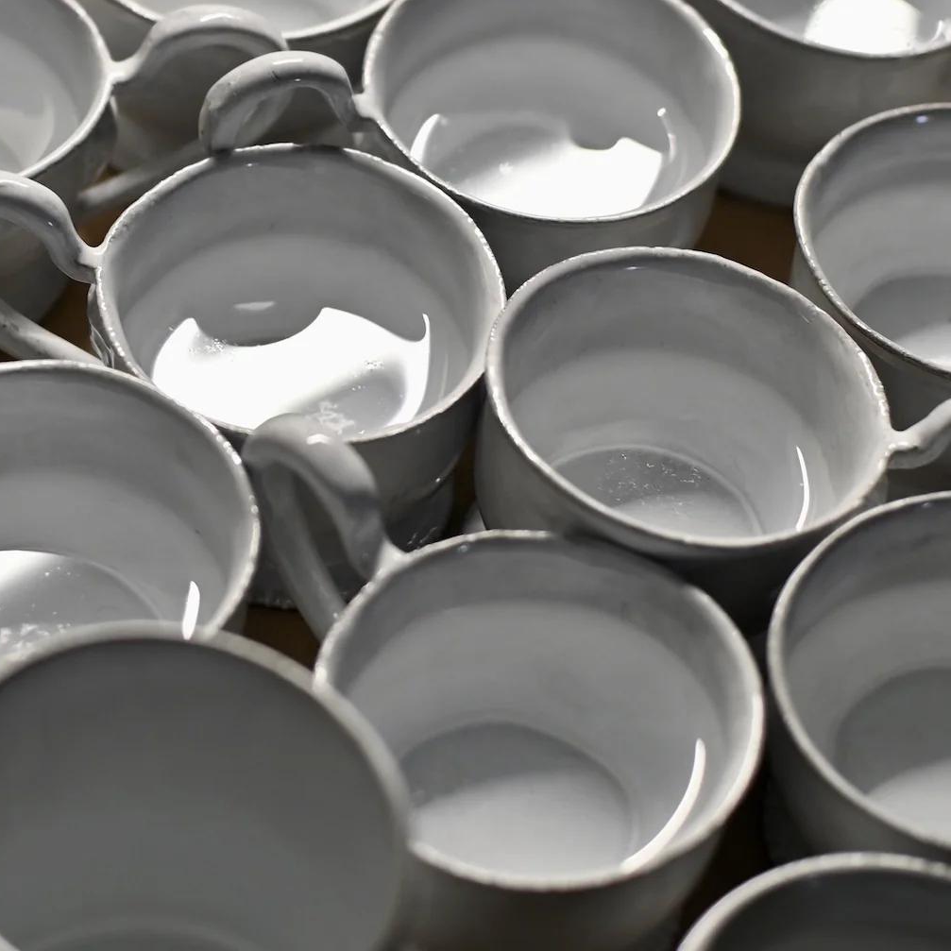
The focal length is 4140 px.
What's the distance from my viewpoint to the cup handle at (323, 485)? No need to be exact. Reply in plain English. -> The cup handle at (323, 485) has a depth from the camera of 816 mm.
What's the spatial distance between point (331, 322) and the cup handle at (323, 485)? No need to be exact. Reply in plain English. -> The estimated distance from the cup handle at (323, 485) to point (331, 322) is 96 mm.
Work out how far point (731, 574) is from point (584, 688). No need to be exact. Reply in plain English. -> The distance separating point (731, 574) and point (584, 688) is roughly 37 mm.
